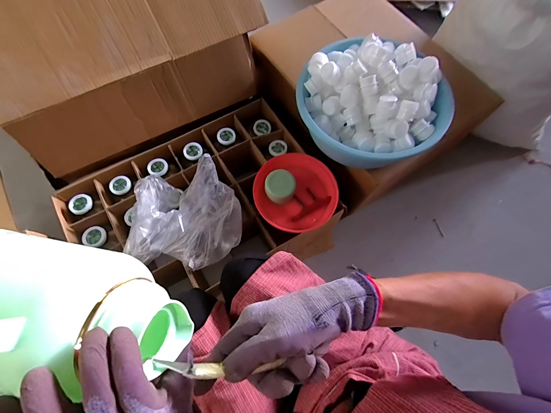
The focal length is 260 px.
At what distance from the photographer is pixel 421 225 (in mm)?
1113

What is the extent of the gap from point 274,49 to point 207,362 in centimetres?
132.8

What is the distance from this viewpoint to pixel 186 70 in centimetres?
77.3

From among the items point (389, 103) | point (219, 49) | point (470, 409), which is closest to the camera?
point (470, 409)

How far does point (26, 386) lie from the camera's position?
0.166 metres

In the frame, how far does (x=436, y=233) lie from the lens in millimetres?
1109

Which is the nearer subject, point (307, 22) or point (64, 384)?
point (64, 384)

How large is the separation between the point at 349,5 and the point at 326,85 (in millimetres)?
705

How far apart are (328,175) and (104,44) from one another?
0.607m

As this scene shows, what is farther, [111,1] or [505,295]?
[111,1]

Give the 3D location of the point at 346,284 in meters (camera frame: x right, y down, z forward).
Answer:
(0.069, 0.075, 0.250)

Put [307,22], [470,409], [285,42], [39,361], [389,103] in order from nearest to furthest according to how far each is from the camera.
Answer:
[39,361] < [470,409] < [389,103] < [307,22] < [285,42]

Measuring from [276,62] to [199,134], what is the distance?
0.672 meters

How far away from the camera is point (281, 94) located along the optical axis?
943 mm

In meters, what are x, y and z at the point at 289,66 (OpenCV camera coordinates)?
(0.068, -0.664, 1.226)

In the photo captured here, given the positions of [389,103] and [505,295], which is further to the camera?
[389,103]

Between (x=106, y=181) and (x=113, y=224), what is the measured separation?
0.149 meters

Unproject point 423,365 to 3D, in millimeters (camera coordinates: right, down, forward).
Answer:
(253, 273, 443)

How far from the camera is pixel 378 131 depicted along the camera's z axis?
0.689 meters

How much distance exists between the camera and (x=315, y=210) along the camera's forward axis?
77.0 centimetres

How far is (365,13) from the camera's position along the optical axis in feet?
3.475

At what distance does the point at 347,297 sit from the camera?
0.240m

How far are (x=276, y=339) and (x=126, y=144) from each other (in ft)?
2.606
